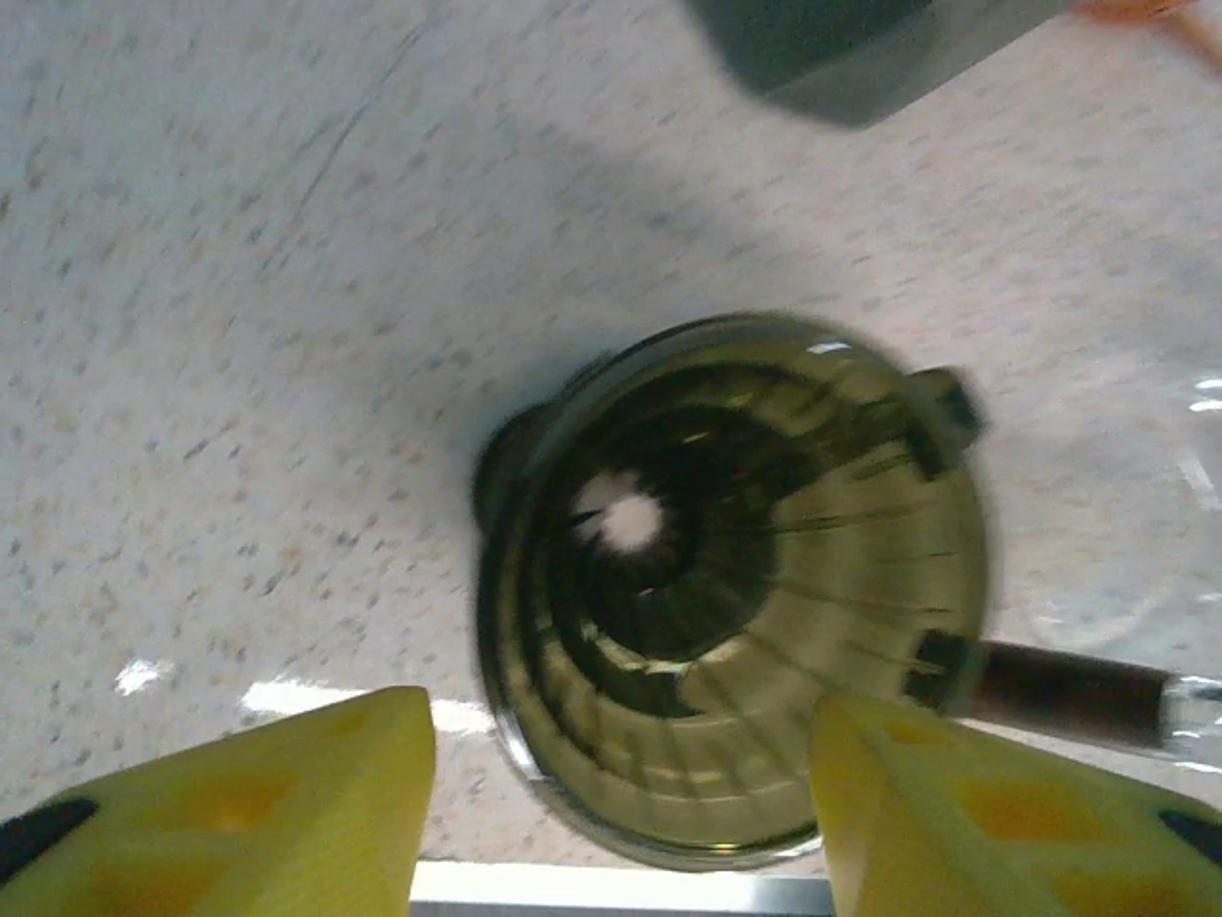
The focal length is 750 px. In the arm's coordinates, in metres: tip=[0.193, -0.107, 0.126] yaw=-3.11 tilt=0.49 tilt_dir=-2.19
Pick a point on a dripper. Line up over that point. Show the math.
Dripper: pixel (736, 583)
Going straight down, the gripper lands at: (540, 614)
Error right in the image: about 0.062 m
Error up in the image: about -0.009 m (measured in the arm's xy plane; from this camera angle, the point appears above the landing spot)
Image right, in the arm's axes = (cos(yaw), sin(yaw)) = (cos(-3.11), sin(-3.11)) = (-1.000, -0.032)
Image up, in the arm's axes = (-sin(yaw), cos(yaw)) = (0.032, -1.000)
Move = error right * image right + error up * image up = 0.062 * (-1.000, -0.032) + (-0.009) * (0.032, -1.000) = (-0.062, 0.007) m
Target = tip + move = (0.193, -0.107) + (-0.062, 0.007) = (0.131, -0.100) m
Distance to move = sqrt((-0.062)^2 + 0.007^2) = 0.062 m
Already lined up (within 0.02 m)? 0.062 >= 0.02, so no
